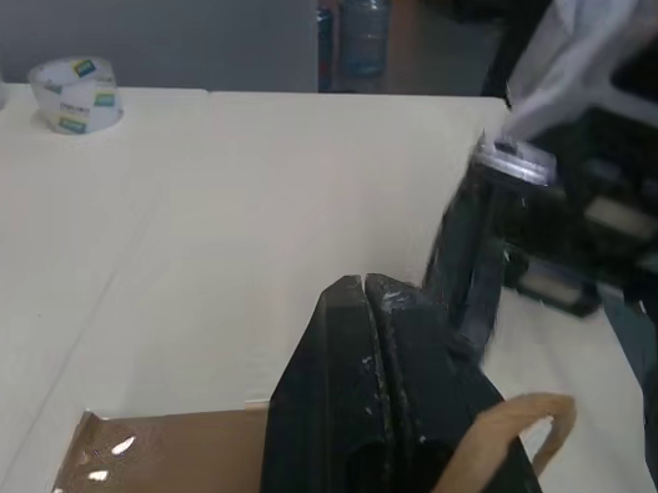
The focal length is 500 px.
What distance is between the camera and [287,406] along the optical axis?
6.4cm

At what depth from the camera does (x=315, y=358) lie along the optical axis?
69 millimetres

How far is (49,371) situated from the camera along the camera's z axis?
0.33m

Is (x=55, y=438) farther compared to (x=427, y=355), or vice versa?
(x=55, y=438)

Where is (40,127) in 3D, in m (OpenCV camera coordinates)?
(-0.348, -0.143, 0.587)

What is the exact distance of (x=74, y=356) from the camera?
342mm

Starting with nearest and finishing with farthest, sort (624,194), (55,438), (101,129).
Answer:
(624,194) → (55,438) → (101,129)

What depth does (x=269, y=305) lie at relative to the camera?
0.38 metres

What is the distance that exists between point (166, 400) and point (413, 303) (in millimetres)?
281

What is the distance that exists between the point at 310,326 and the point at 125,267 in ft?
1.21

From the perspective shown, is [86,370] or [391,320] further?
[86,370]

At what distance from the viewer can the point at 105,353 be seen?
1.127 ft

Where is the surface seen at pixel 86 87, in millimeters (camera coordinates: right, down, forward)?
(-280, -184, 564)

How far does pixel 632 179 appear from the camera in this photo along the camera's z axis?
135 millimetres

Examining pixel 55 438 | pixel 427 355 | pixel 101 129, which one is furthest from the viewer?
pixel 101 129

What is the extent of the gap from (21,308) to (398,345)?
0.39m

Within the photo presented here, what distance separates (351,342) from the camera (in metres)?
0.07

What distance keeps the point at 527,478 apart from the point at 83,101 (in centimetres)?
62.3

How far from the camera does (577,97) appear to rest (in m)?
0.14

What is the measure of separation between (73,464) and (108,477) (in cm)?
2.6

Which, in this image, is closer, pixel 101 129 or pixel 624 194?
pixel 624 194

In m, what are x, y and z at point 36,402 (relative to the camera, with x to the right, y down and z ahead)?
(-0.188, 0.101, 0.313)

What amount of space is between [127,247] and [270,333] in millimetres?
160
